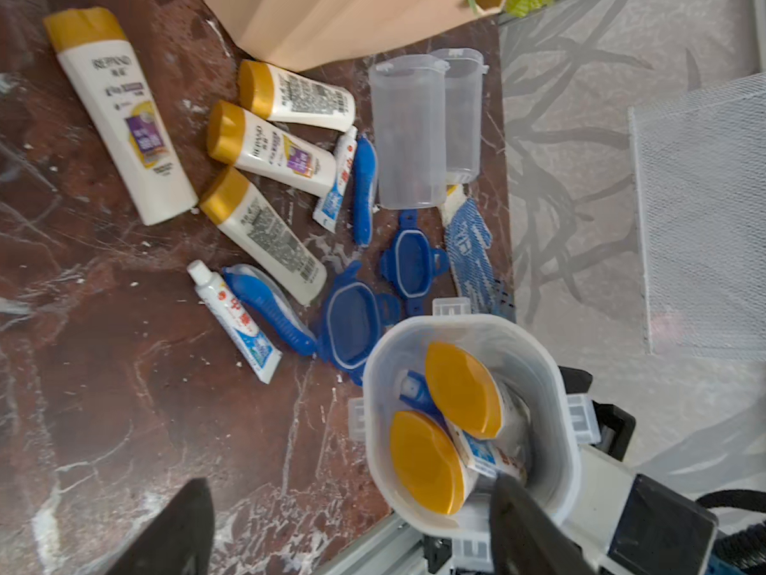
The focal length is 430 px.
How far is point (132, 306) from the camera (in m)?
0.276
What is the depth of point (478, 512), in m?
0.157
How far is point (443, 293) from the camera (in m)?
0.585
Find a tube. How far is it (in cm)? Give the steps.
Position in the image: (95, 55)
Endpoints: (95, 124), (152, 96)
Size in the image = √((152 - 95)² + (124 - 96)²) = 64 px
Real size ≈ 3.7 cm
Depth = focal length × real size / size in the image = 430 × 3.7 / 64 = 24.9 cm
